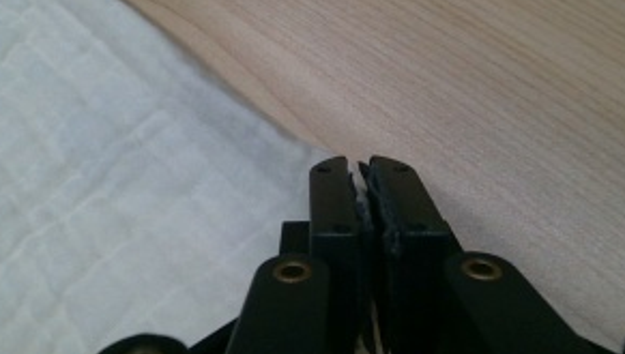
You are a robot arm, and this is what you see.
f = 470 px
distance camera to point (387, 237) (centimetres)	7.6
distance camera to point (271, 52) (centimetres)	13.9
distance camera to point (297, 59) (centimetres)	13.7
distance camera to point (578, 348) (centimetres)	5.3
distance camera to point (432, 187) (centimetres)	11.7
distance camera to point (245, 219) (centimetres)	12.1
